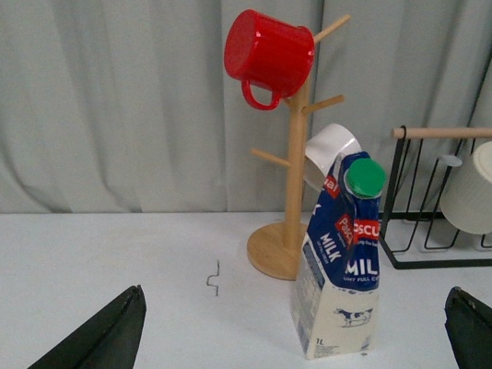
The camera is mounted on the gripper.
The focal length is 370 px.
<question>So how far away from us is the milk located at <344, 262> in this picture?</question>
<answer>~30.6 cm</answer>
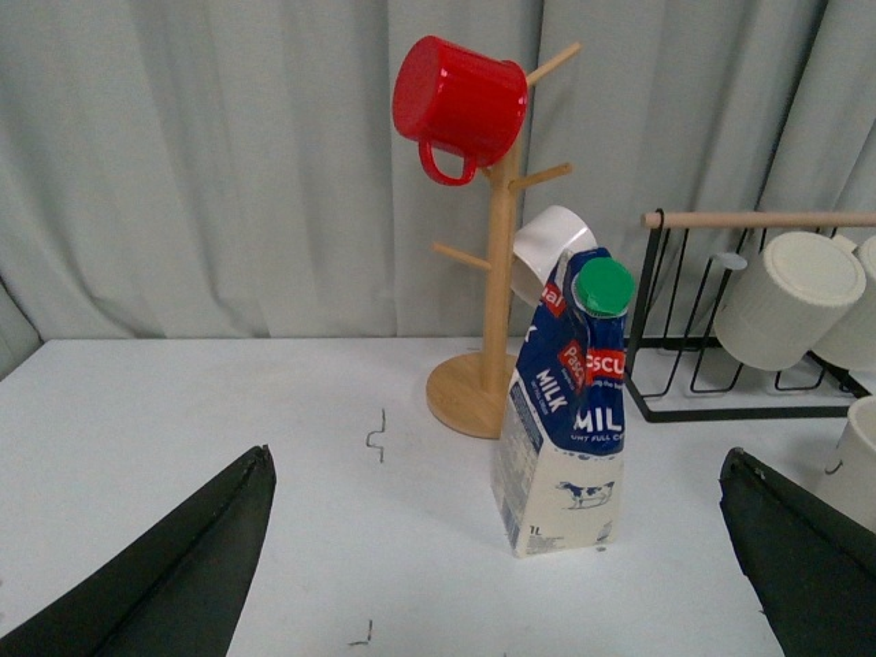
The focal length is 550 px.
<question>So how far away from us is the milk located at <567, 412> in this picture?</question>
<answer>~31.4 cm</answer>
